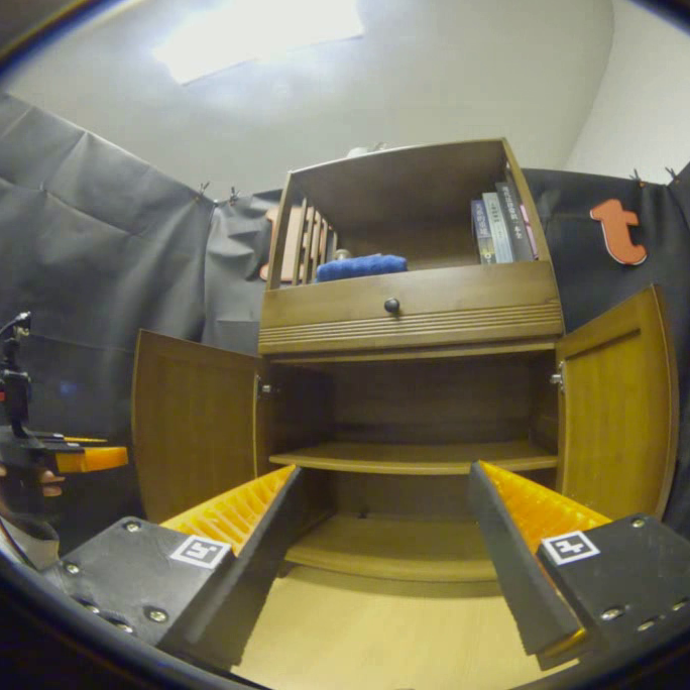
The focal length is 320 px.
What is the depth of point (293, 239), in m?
0.89
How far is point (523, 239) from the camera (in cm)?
64.0
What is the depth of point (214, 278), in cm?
101.2
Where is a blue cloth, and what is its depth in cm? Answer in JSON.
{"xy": [367, 264], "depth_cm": 64.0}
